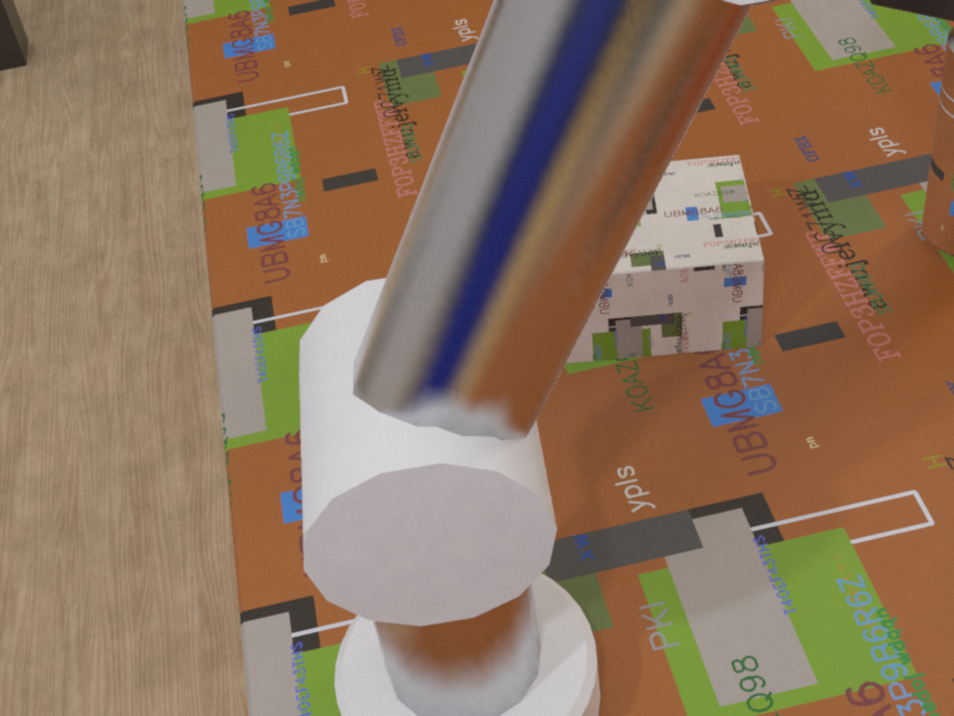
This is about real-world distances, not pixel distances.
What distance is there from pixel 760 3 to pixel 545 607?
56.6cm

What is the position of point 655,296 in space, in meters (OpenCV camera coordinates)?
(0.095, -0.032, 0.755)

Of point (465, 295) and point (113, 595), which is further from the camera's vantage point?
point (113, 595)

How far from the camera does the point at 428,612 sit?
0.52 m

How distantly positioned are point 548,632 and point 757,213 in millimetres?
346

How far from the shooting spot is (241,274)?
877 millimetres

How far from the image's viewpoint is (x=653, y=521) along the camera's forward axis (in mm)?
705

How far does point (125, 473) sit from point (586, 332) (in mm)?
1420

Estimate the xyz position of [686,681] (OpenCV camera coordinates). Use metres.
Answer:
(0.094, 0.145, 0.640)

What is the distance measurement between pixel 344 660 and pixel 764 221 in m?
0.39

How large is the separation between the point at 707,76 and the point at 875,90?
0.58 m

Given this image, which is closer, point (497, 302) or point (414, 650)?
point (497, 302)

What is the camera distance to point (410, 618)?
0.52 m

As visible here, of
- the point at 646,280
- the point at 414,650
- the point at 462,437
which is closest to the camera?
the point at 462,437

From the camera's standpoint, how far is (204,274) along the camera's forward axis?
2.36m

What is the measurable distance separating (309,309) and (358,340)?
0.34 metres

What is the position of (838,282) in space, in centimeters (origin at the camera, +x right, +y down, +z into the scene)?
(20.6, -4.3, 81.3)

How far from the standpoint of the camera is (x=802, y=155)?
0.90 meters

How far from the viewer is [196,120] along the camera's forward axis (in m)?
1.00

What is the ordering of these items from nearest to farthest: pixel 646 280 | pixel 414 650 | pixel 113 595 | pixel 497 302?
pixel 497 302 → pixel 414 650 → pixel 646 280 → pixel 113 595

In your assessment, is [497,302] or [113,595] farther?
[113,595]

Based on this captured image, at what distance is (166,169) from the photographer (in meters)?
2.59

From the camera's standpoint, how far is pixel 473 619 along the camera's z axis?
0.55 meters
